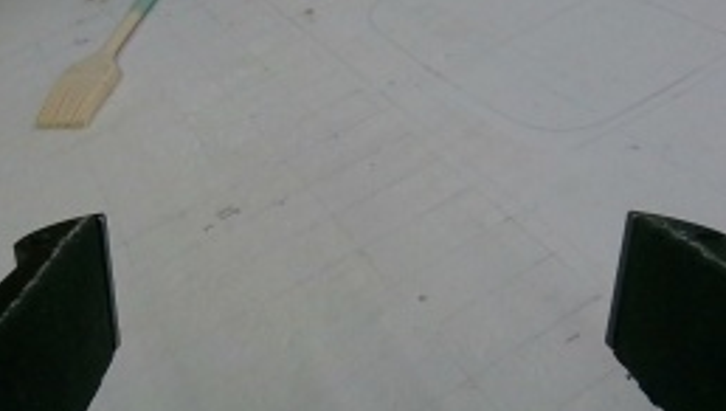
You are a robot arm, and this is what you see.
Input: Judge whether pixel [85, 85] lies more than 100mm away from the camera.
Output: yes
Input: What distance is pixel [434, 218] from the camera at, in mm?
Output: 217mm
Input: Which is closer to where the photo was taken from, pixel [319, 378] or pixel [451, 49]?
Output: pixel [319, 378]
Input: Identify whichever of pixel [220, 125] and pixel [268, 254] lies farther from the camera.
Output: pixel [220, 125]
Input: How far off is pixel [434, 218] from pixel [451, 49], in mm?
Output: 104mm
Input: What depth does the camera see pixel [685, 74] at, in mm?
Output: 253mm
